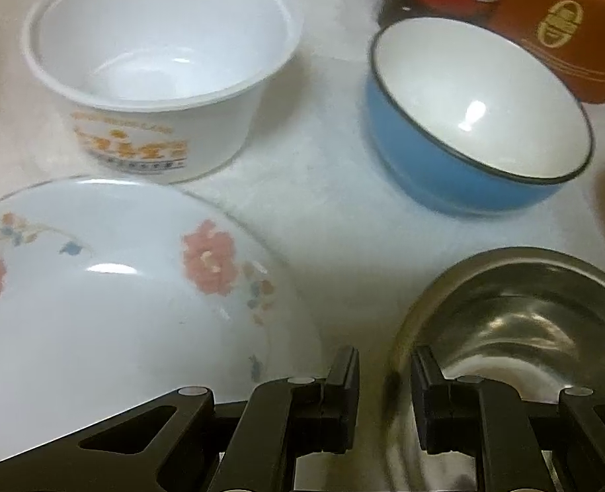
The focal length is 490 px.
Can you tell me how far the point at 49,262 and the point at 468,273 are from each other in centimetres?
18.6

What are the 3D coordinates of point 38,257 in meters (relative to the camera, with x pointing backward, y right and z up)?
(-0.207, -0.125, -0.006)

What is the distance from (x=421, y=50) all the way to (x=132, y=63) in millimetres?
193

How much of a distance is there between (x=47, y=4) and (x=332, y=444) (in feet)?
0.842

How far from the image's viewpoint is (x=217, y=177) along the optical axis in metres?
0.273

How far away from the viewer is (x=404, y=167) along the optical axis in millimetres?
253

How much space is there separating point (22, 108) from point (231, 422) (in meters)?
0.276

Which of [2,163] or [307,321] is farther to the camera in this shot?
[2,163]

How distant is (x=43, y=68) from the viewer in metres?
0.205

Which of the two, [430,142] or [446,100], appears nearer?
[430,142]

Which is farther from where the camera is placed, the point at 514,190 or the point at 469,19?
the point at 469,19

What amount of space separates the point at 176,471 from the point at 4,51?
32.1 cm

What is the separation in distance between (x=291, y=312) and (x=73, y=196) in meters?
0.115

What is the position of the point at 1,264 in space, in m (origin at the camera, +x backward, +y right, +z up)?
(-0.197, -0.141, -0.009)

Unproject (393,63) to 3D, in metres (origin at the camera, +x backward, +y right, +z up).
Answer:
(-0.274, 0.051, 0.108)

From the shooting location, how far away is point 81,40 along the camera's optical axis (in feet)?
0.836

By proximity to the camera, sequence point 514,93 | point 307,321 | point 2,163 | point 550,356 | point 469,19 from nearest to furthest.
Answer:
point 307,321 → point 550,356 → point 2,163 → point 514,93 → point 469,19

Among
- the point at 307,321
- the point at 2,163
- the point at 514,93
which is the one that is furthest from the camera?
the point at 514,93

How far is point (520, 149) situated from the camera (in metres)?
0.302

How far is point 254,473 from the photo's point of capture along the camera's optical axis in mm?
68

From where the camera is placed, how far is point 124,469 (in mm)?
67

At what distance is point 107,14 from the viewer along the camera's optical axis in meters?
0.263

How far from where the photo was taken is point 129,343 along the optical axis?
206 mm
